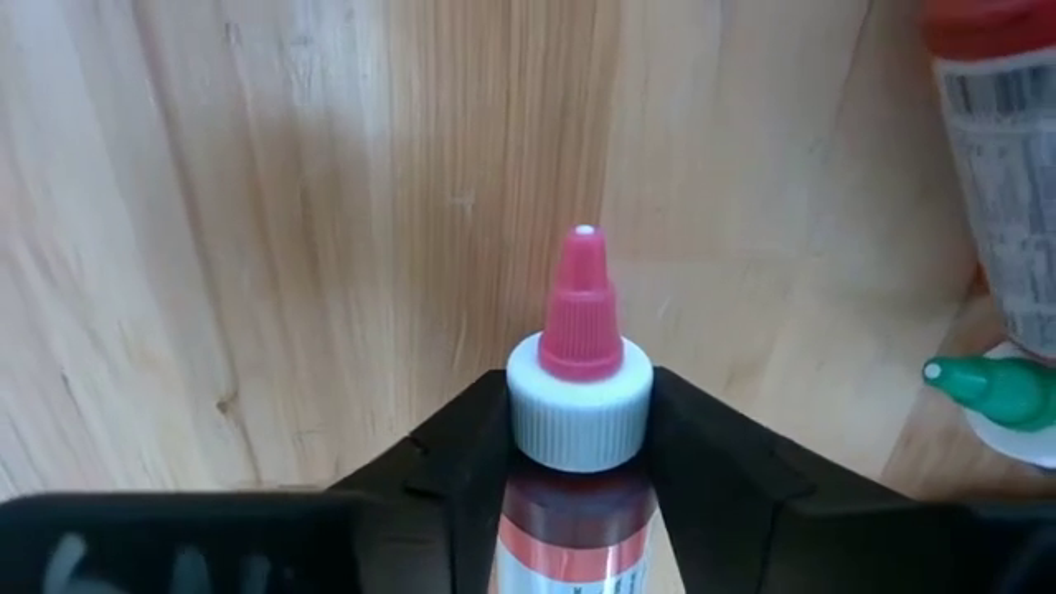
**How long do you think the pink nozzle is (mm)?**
Approximately 26 mm.

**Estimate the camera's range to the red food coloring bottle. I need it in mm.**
Approximately 93 mm.

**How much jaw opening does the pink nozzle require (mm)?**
Approximately 11 mm.

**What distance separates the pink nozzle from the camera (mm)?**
Approximately 87 mm.

